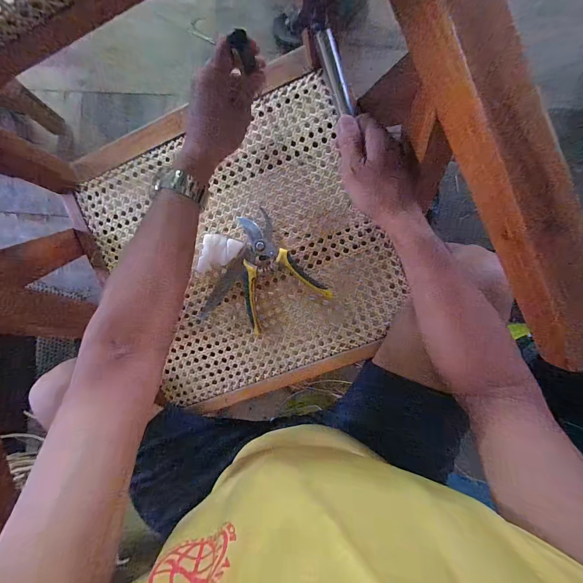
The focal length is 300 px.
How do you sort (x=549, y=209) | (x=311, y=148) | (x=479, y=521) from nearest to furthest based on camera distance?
(x=549, y=209)
(x=479, y=521)
(x=311, y=148)

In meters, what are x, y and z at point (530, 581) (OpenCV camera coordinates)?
(0.139, 0.169, 0.177)

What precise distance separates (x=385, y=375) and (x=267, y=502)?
26.6 cm

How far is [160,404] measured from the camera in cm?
52.4

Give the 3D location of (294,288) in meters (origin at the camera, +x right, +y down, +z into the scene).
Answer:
(0.005, -0.005, 0.491)

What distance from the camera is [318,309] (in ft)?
1.609

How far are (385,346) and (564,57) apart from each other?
1108 millimetres

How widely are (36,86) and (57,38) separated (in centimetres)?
92.4

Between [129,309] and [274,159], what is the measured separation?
12.23 inches

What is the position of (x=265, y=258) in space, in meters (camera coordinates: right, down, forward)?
(-0.041, -0.052, 0.485)

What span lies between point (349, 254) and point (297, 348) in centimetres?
17.4

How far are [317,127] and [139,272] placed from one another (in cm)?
33.5

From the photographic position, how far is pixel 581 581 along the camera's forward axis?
6.67 inches

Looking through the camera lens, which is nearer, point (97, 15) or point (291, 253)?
point (97, 15)

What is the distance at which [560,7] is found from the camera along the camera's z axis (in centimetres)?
85.7

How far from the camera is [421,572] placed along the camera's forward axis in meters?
0.191

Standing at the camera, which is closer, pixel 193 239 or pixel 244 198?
pixel 193 239

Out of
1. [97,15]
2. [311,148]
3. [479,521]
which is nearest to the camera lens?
[479,521]

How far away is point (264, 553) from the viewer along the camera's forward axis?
0.209 meters

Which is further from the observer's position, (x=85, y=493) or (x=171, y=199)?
(x=171, y=199)

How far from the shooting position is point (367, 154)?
0.327 m

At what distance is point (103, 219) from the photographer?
51.1cm

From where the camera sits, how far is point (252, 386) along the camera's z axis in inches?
20.36
